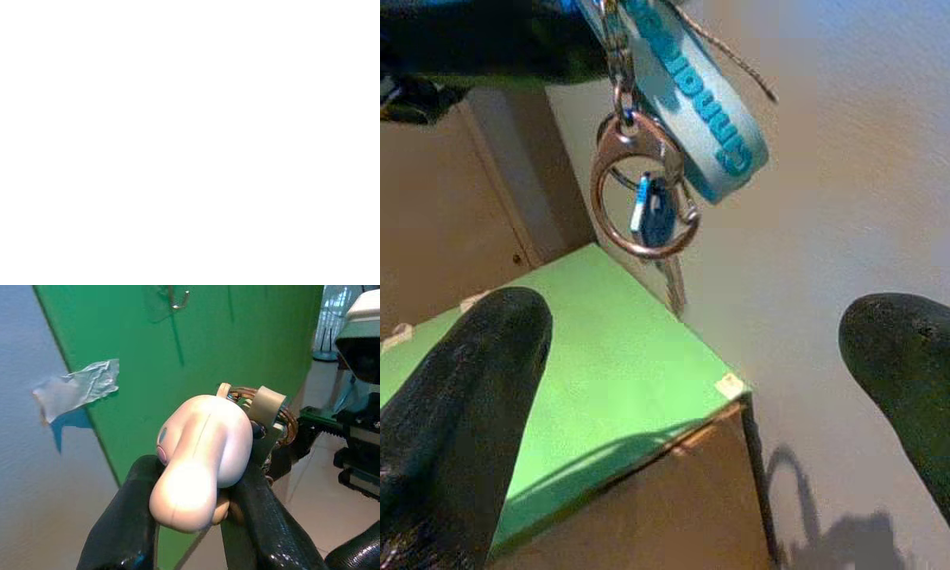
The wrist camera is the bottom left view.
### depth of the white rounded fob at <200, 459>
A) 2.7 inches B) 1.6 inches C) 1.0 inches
A

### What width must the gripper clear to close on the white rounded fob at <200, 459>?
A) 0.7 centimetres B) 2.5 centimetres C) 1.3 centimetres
B

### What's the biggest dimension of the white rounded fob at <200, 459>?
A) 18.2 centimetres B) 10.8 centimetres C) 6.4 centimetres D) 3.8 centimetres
D

